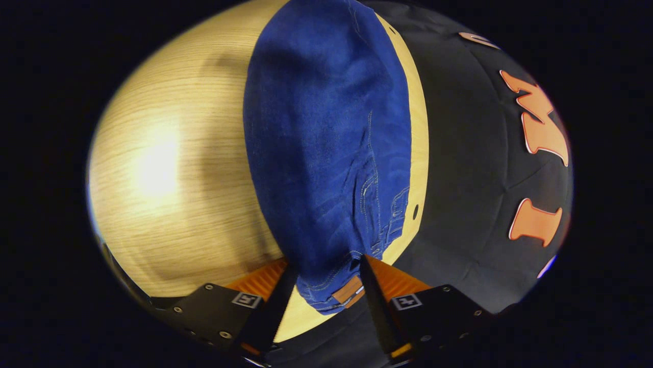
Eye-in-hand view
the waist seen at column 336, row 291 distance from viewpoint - 15.8 cm
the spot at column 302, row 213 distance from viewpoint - 12.3 cm
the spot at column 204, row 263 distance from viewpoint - 7.8 cm
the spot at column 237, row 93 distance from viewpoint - 7.9 cm
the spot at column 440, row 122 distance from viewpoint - 43.4 cm
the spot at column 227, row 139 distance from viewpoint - 8.4 cm
